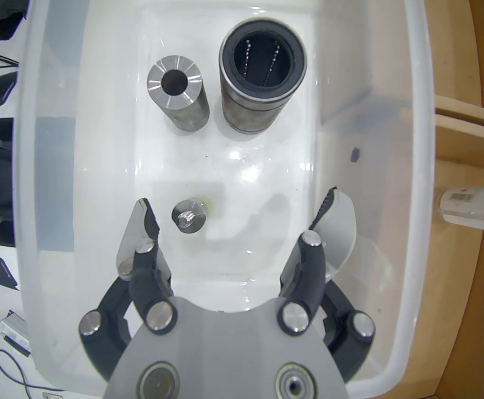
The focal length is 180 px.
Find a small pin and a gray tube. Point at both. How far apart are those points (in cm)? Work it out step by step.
Small pin: pixel (188, 218), depth ≈ 12.2 cm
Gray tube: pixel (177, 93), depth ≈ 12.8 cm
Gap across the image ≈ 8.9 cm
Depth gap = 12.8 − 12.2 = 0.6 cm
Straight-line distance = √(gap across the image² + depth gap²) = √(8.9² + 0.6²) = 8.9 cm
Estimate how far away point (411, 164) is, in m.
0.08
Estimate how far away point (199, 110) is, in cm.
14.0
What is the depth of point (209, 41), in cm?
16.8
